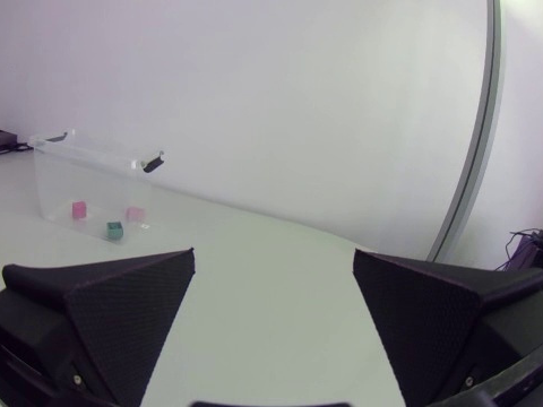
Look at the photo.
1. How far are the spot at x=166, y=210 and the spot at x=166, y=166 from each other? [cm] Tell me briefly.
About 19.7 cm apart.
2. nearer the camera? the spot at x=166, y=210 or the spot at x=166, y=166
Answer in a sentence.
The spot at x=166, y=210 is the nearer one.
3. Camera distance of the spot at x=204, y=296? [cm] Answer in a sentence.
Its depth is about 39.1 cm.
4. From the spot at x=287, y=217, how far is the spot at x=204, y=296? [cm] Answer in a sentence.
It comes to 48.0 cm.
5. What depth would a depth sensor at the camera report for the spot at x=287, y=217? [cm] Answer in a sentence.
It's roughly 83.0 cm from the lens.
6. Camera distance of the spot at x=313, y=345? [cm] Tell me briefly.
34.6 cm or so.
